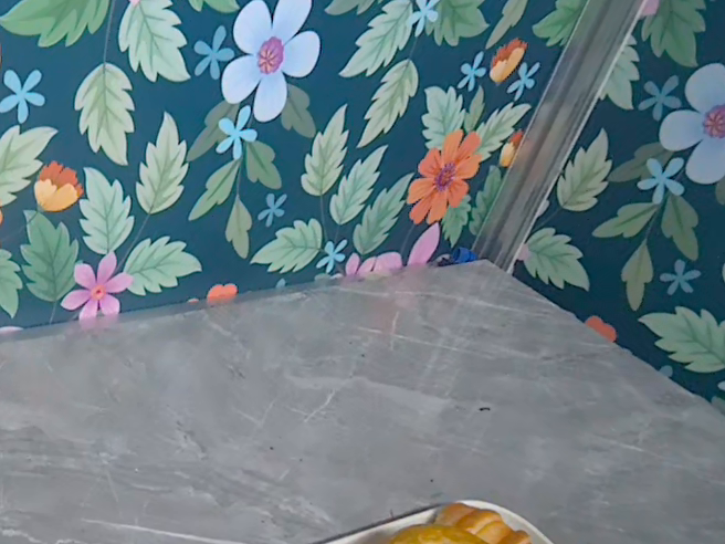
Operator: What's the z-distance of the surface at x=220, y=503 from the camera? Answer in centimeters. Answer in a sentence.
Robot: The camera is separated from the surface at x=220, y=503 by 43.9 centimeters.
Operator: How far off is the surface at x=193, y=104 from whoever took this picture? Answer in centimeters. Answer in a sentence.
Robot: The distance between the lens and the surface at x=193, y=104 is 57.9 centimeters.
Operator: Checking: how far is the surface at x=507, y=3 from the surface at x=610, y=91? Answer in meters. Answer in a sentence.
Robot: From the surface at x=507, y=3 to the surface at x=610, y=91 it is 0.148 meters.
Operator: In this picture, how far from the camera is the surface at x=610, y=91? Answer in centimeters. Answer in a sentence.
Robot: Seen from the camera, the surface at x=610, y=91 lies at a depth of 85.4 centimeters.
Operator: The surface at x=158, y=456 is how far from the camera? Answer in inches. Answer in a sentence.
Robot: In this image, the depth of the surface at x=158, y=456 is roughly 17.9 inches.
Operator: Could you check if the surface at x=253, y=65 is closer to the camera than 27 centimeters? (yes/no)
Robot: no
